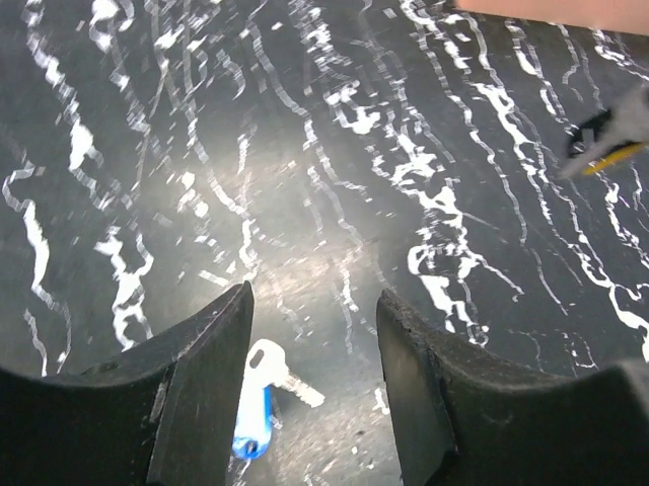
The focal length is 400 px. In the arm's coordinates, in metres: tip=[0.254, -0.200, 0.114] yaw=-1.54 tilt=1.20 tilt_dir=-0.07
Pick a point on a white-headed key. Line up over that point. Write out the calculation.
White-headed key: pixel (274, 367)
Where the gripper would land: (275, 326)
Offset right in the image ~ 0.000 m
Offset up in the image ~ -0.024 m
Image right, in the arm's axes = (cos(yaw), sin(yaw)) = (cos(-1.54), sin(-1.54)) = (0.031, -1.000)
Image up, in the arm's axes = (-sin(yaw), cos(yaw)) = (1.000, 0.031)
Move = offset right * image right + offset up * image up = 0.000 * (0.031, -1.000) + (-0.024) * (1.000, 0.031) = (-0.024, -0.001) m
Goal = tip + move = (0.254, -0.200) + (-0.024, -0.001) = (0.230, -0.201) m
Distance to move = sqrt((-0.024)**2 + (-0.001)**2) = 0.024 m
Lined up already (within 0.02 m)? 0.024 >= 0.02, so no
